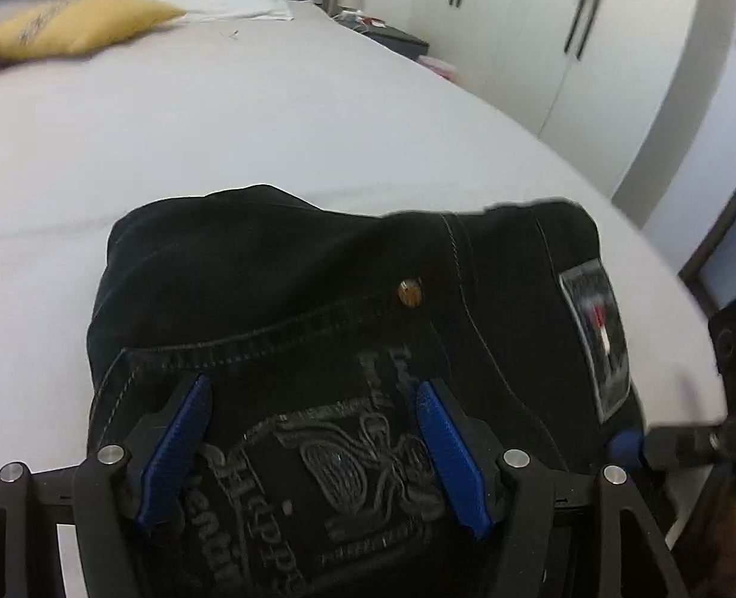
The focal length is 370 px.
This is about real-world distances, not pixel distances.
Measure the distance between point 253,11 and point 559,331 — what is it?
1178mm

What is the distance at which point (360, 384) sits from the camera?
0.133m

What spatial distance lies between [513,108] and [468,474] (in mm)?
1707

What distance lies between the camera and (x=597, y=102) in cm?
105.0

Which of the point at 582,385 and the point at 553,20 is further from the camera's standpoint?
the point at 553,20

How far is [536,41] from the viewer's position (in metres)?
1.151

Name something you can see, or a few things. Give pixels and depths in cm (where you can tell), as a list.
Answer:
- yellow pillow [80,24]: 42.1 cm
- white bed [144,154]
- metal rivet [411,291]
- black pants [326,357]: 13.6 cm
- rectangular waistband label [596,345]: 16.5 cm

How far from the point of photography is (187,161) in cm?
26.7

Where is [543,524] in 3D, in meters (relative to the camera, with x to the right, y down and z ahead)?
(0.037, 0.045, 0.058)

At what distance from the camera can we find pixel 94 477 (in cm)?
5.6

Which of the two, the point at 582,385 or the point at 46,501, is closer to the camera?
the point at 46,501

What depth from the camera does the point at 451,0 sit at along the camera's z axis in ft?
4.651

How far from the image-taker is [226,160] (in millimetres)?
279

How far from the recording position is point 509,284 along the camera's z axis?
17.4 centimetres

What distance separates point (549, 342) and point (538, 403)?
0.101 feet

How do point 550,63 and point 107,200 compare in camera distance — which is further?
point 550,63

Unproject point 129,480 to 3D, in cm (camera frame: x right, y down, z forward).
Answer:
(-5.1, 4.1, 6.1)

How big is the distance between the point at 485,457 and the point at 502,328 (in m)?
0.090
